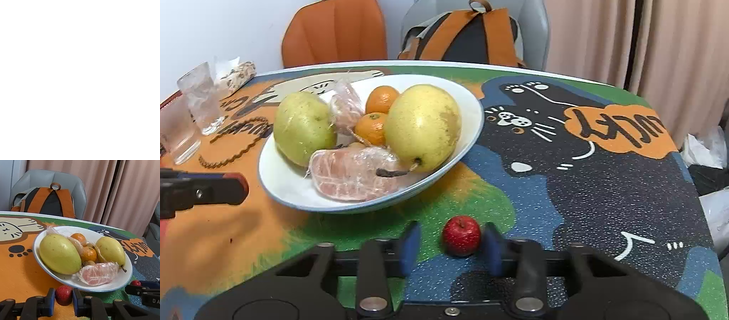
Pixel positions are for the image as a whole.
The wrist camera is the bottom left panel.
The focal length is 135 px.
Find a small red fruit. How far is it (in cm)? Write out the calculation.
Pixel: (63, 295)
Edges: (63, 306), (64, 285)
Apparent span = √((64 − 63)² + (306 − 285)²) = 21 px
Real span ≈ 2.2 cm
Distance from the camera = focal length × real span / apparent span = 135 × 2.2 / 21 = 14.1 cm
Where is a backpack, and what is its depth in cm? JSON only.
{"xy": [46, 200], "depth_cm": 68.8}
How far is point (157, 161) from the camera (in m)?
1.103
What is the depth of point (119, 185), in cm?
136.2
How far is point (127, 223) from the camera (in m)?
1.722
